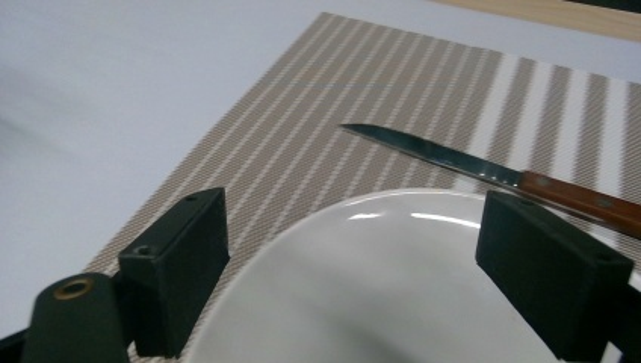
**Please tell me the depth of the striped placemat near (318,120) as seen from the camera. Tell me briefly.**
Roughly 213 mm from the viewpoint.

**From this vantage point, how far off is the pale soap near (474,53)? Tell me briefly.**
I'd need a view that shows the pale soap, and this one doesn't.

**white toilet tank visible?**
No

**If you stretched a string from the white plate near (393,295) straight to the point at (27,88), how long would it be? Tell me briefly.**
Close to 304 mm.

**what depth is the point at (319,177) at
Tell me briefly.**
It's roughly 189 mm from the lens.

